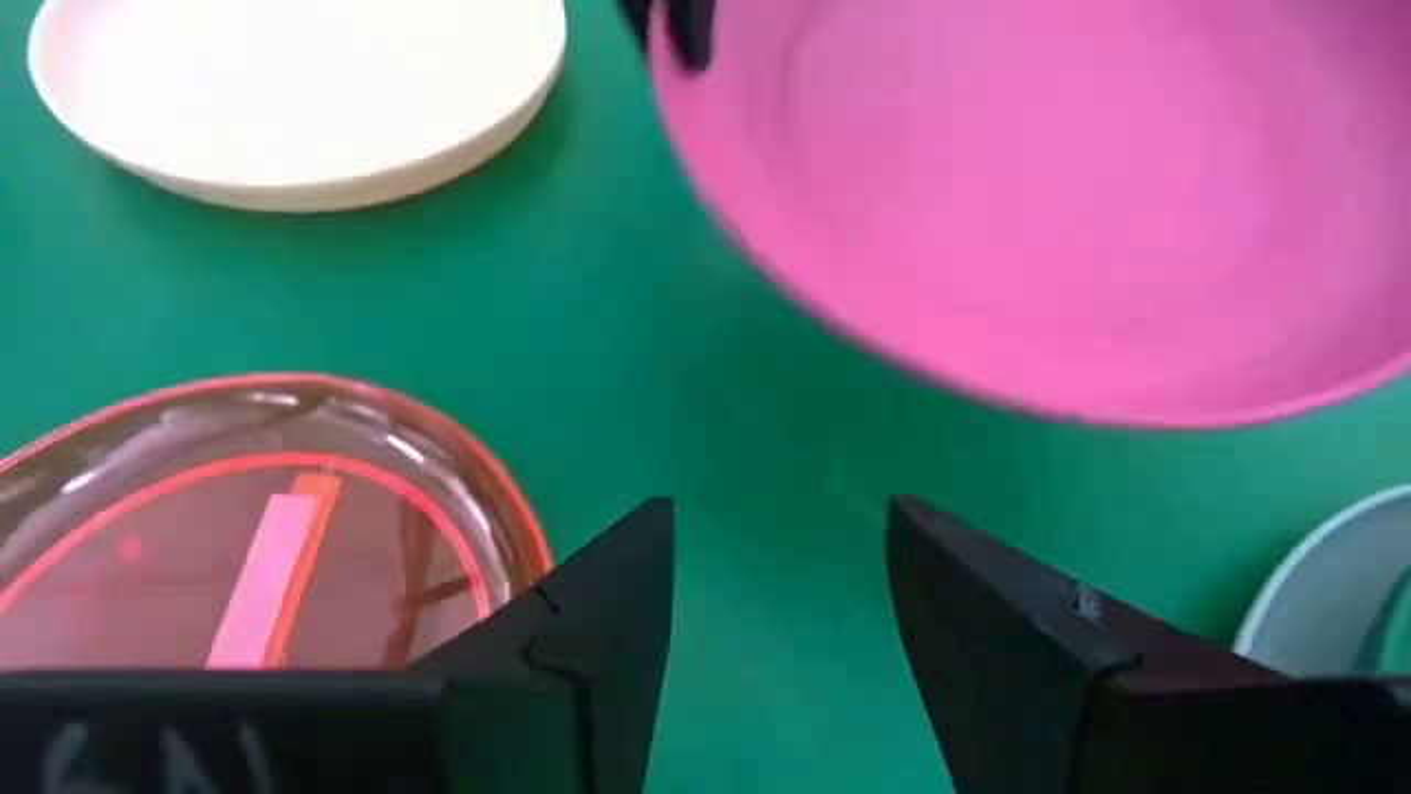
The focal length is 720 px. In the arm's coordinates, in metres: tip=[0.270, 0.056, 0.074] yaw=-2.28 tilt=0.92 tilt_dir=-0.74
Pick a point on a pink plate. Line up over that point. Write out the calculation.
Pink plate: at (1070, 190)
Spot straight below the gripper: (736, 655)
Error right in the picture ≈ 0.079 m
Error up in the picture ≈ 0.097 m
Picture right, in the arm's axes = (cos(yaw), sin(yaw)) = (cos(-2.28), sin(-2.28)) = (-0.651, -0.759)
Picture up, in the arm's axes = (-sin(yaw), cos(yaw)) = (0.759, -0.651)
Move = error right · picture right + error up · picture up = 0.079 · (-0.651, -0.759) + 0.097 · (0.759, -0.651) = (0.022, -0.123) m
New position = tip + move = (0.270, 0.056) + (0.022, -0.123) = (0.292, -0.067) m
Distance to move = √(0.022² + (-0.123)²) = 0.125 m
Lined up to begin with (within 0.02 m)? 0.125 ≥ 0.02, so no
